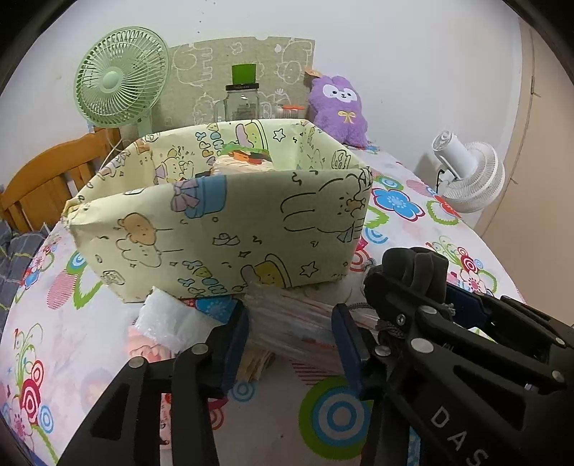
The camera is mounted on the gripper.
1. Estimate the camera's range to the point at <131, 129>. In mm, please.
Approximately 435 millimetres
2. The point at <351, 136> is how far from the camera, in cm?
Approximately 44.6 centimetres
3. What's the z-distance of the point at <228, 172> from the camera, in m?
Approximately 0.162 metres
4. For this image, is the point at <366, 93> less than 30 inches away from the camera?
Yes
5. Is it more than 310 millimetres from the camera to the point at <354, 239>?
No
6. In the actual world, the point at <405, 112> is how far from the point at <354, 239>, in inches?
Approximately 27.1 inches
